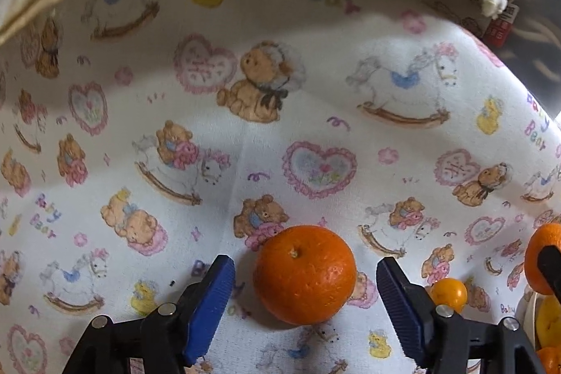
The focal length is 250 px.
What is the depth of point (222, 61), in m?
0.09
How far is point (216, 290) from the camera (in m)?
0.09
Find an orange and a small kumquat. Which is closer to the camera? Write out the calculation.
Orange: pixel (305, 275), depth ≈ 10.0 cm
Small kumquat: pixel (449, 294), depth ≈ 13.6 cm
Compare the depths: 10.0 < 13.6
Answer: orange
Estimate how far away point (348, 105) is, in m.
0.10
